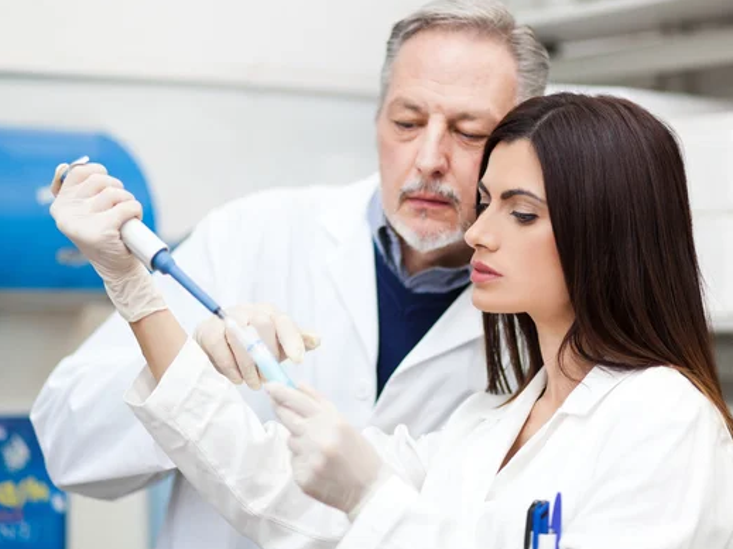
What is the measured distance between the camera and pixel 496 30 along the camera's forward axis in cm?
162

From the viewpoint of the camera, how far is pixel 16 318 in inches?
98.6

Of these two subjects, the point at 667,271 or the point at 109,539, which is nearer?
the point at 667,271

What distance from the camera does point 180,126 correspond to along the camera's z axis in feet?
8.80

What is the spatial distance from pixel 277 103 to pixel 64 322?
733mm

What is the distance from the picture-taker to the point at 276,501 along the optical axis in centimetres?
126

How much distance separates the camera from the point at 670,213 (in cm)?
126

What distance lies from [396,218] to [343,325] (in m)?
0.19

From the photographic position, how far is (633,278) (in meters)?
1.25

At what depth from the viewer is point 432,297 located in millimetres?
1667

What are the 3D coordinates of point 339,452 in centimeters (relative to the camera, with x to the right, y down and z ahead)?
(-3, 17, 109)

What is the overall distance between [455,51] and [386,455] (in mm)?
552

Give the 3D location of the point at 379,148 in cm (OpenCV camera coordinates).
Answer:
(2, -17, 162)

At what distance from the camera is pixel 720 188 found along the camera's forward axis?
2.22 m

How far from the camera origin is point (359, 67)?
2.96m

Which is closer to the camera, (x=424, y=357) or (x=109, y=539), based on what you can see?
(x=424, y=357)

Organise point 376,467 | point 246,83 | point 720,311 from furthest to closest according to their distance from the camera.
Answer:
1. point 246,83
2. point 720,311
3. point 376,467

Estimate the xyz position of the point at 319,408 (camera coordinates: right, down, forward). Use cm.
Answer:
(-4, 13, 110)

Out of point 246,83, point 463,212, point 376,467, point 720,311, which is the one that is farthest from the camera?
point 246,83

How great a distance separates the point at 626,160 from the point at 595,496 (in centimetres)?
36

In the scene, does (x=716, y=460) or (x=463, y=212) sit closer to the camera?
(x=716, y=460)

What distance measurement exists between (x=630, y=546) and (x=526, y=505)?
0.42 feet

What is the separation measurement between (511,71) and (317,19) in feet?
4.58
